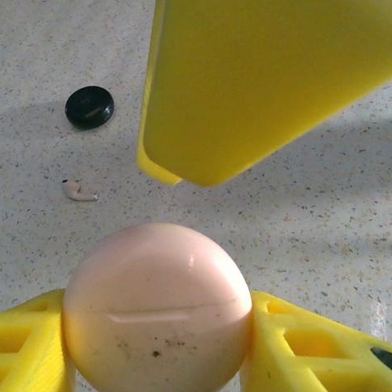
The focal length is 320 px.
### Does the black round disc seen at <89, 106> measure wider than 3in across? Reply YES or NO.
NO

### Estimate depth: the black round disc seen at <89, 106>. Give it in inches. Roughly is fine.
It's 12in away.

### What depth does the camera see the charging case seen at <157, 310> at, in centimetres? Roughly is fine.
That's 7cm.

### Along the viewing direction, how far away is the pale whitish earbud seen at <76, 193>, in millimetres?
That's 274mm.

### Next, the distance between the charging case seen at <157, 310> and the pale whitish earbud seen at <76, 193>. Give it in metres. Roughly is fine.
Looks like 0.22m.

